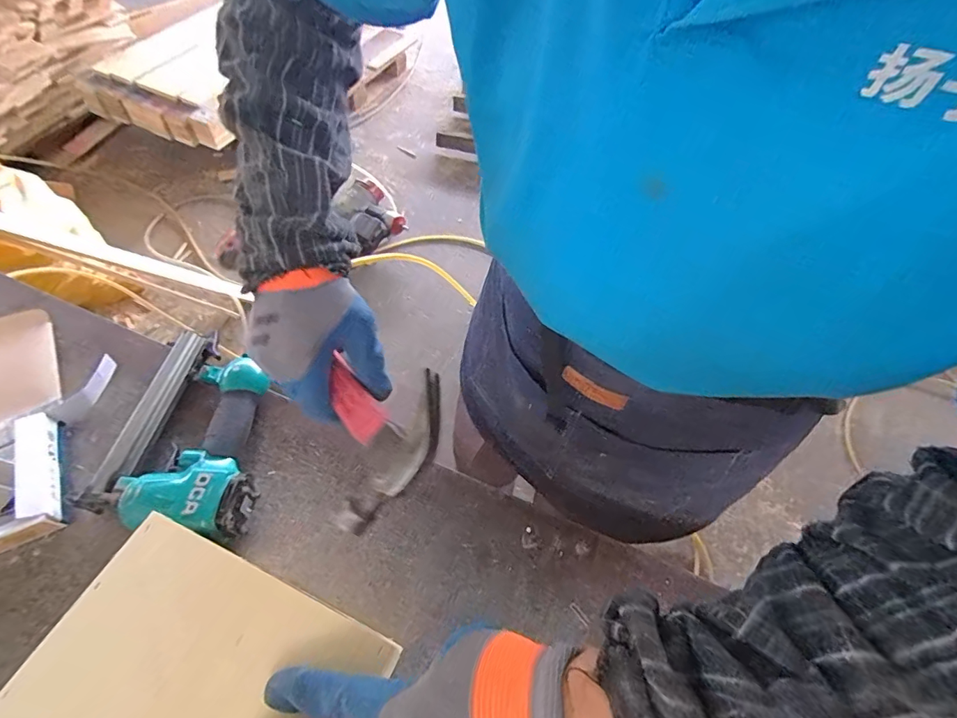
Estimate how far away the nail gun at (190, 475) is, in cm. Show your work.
Edges: (243, 354), (133, 531)
Real size ≈ 21.7 cm
Size in pixels = √((243 - 133)² + (531 - 354)²) = 208 px
Focal length ≈ 470 px
Distance from the camera = focal length × real size / size in pixels = 470 × 21.7 / 208 = 49.0 cm
